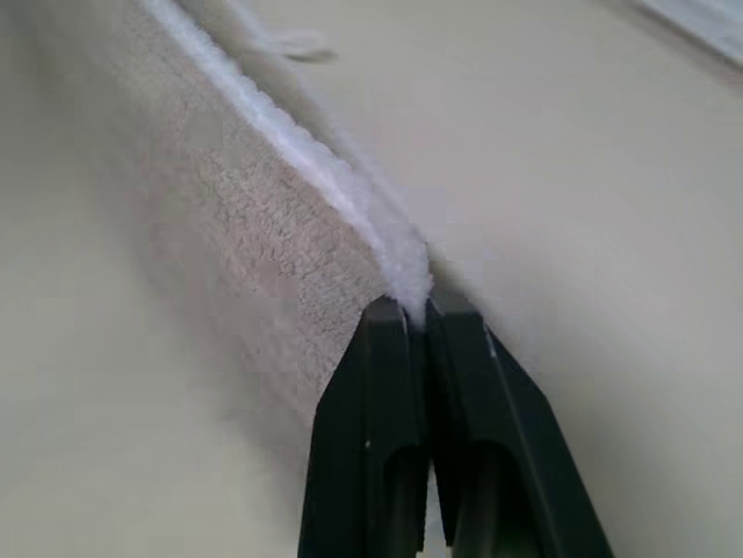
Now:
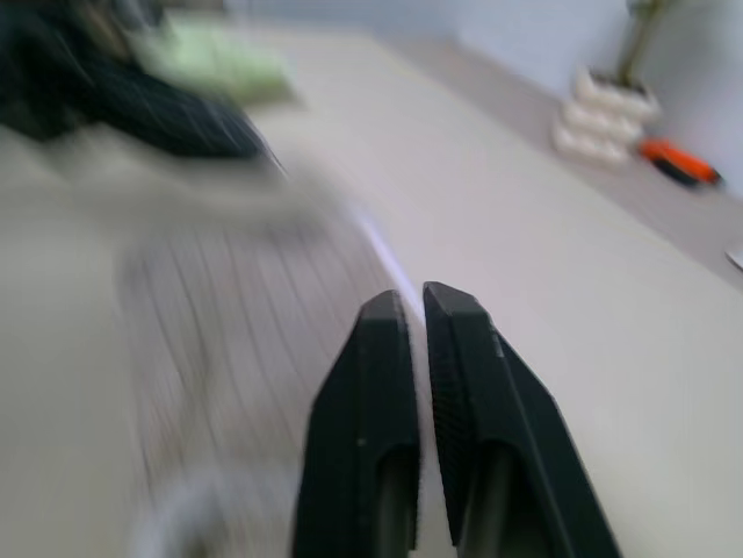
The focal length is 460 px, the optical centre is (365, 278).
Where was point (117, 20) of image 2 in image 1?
out of view
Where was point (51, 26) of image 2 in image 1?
out of view
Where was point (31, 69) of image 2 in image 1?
out of view
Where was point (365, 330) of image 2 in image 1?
on the gripper
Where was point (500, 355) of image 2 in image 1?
on the gripper
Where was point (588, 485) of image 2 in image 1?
on the gripper
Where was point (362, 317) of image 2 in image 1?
on the gripper
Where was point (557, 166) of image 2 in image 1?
out of view
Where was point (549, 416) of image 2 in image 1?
on the gripper
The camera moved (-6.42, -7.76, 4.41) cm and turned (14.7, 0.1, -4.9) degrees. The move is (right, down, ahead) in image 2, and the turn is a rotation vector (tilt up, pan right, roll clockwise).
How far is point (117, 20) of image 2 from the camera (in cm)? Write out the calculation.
Match in image 1: out of view, so can't triangulate
Estimated depth ≈ 17.2 cm
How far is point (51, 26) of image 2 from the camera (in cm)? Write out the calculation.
Match in image 1: out of view, so can't triangulate
Estimated depth ≈ 15.1 cm
